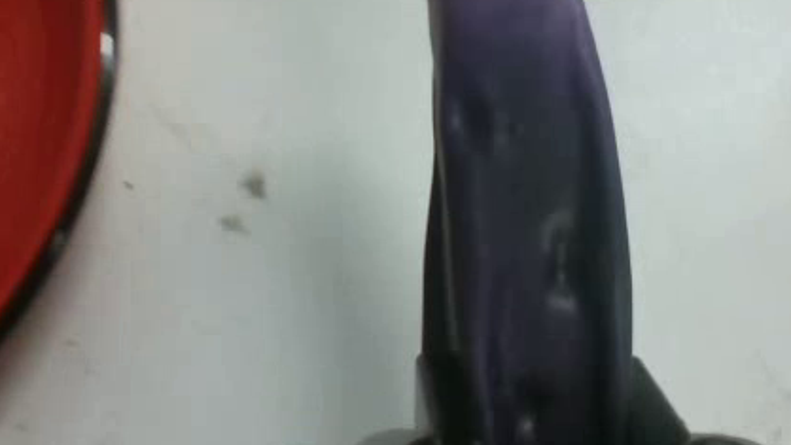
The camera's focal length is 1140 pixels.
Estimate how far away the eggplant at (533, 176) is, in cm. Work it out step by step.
Physical span ≈ 2.5 cm
Edges: (437, 179), (617, 174)
Apparent span = √((617 - 437)² + (179 - 174)²) = 180 px
Distance = focal length · physical span / apparent span = 1140 · 2.5 / 180 = 15.8 cm
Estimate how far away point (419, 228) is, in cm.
27.7
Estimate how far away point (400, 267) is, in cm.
27.5
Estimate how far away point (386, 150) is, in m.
0.283
